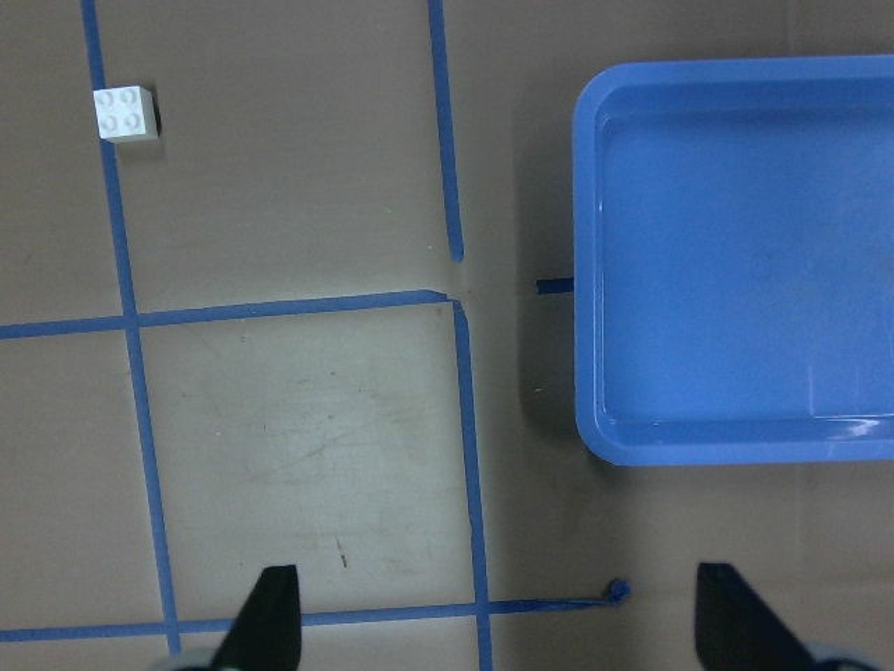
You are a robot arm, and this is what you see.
Prompt: In image space from the wrist cam, does the gripper go up or down toward the block?
Response: Up

Prompt: In image space from the wrist cam, does the gripper go up or down toward the blue tray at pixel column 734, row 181?
Response: Up

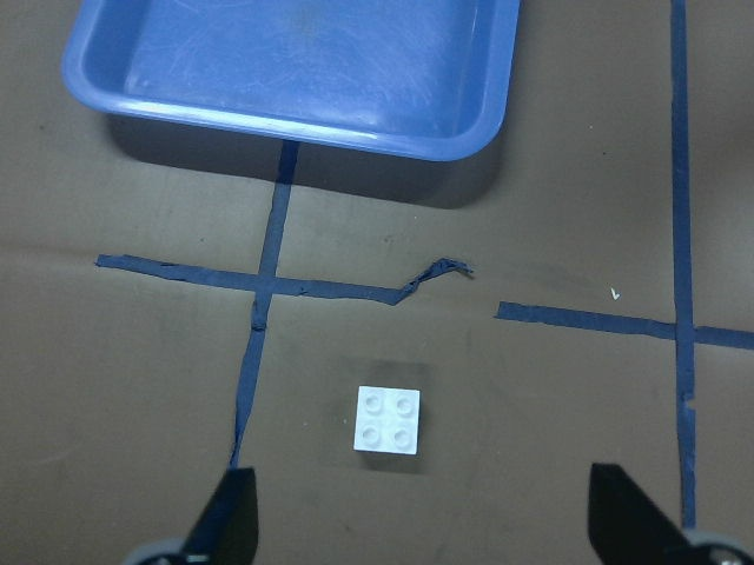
Prompt: In image space from the wrist cam, does the gripper go up or down toward the blue tray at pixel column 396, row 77?
Response: Up

